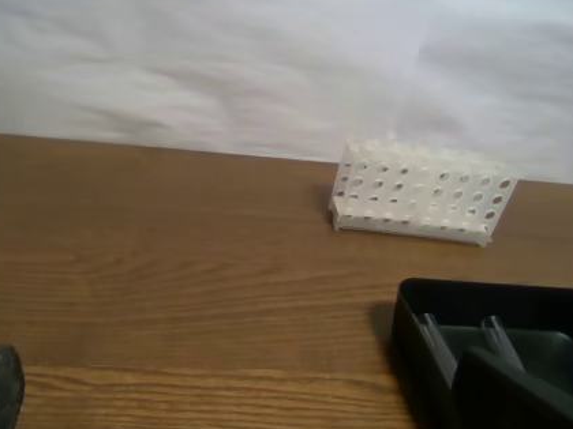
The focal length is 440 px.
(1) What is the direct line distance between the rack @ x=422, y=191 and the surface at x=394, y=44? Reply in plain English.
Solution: It comes to 22.2 centimetres.
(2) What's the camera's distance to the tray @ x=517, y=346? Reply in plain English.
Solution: Somewhere near 38.9 centimetres.
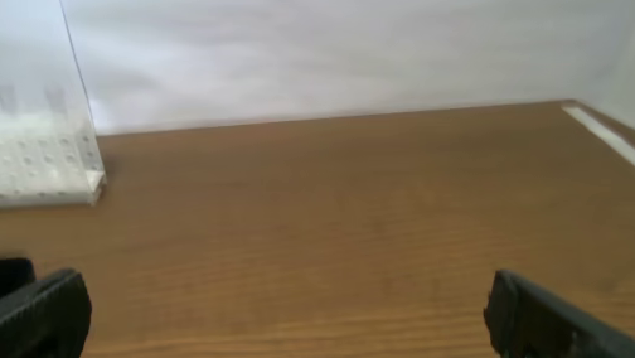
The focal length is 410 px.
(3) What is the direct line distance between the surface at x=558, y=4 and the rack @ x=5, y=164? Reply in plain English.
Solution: It comes to 75.9 centimetres.
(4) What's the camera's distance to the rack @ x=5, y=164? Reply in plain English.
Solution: Somewhere near 40.7 centimetres.
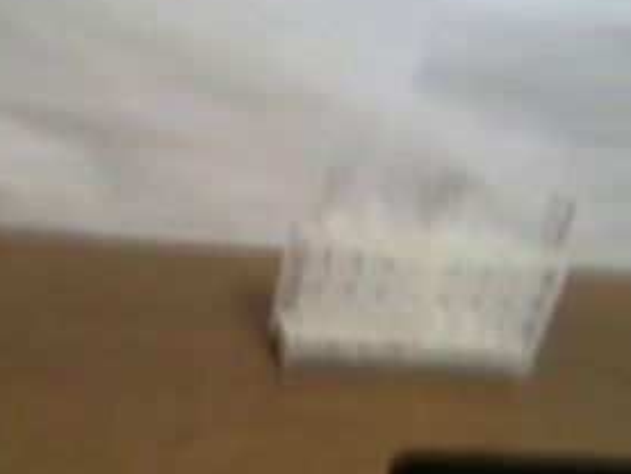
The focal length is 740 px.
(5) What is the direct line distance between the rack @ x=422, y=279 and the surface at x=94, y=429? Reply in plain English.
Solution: It comes to 23.3 centimetres.
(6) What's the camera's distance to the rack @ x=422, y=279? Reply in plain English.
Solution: Somewhere near 50.5 centimetres.
